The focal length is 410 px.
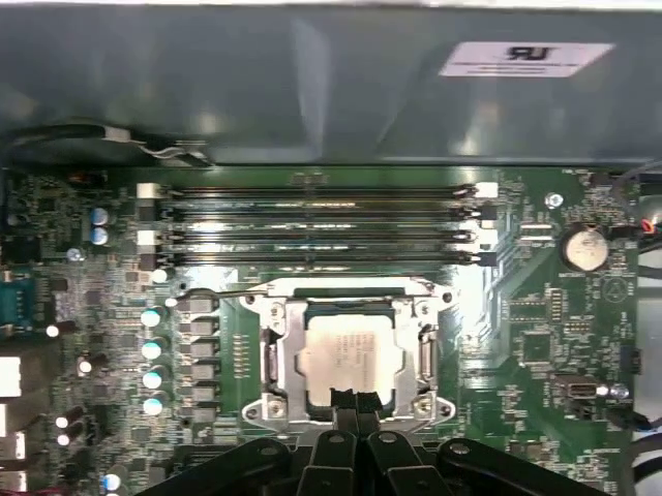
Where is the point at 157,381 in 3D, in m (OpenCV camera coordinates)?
(-0.081, 0.060, 0.190)

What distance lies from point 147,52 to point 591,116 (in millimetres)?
126

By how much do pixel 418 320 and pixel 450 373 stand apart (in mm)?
34

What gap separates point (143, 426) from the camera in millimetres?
198

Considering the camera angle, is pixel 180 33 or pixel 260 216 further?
pixel 260 216

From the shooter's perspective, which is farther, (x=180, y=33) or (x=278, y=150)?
(x=278, y=150)

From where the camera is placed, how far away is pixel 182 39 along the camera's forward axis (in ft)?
0.269

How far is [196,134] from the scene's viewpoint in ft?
0.514

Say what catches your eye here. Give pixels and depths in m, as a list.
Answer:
- dark metal-framed square socket (272, 355): 0.194 m
- green motherboard (539, 341): 0.202 m
- small flat square silvery-topped cpu (350, 355): 0.191 m

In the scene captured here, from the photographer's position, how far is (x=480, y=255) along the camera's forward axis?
18.7 centimetres

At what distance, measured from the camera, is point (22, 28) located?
0.259 feet

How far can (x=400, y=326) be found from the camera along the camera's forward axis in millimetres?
193

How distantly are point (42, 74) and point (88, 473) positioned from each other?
0.610ft

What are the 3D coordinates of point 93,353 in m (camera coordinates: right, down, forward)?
(-0.115, 0.049, 0.196)

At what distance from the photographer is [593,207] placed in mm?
200

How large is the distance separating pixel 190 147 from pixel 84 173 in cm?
5.2

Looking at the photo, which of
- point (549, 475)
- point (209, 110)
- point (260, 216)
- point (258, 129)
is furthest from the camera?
point (260, 216)

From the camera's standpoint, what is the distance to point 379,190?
0.196 metres
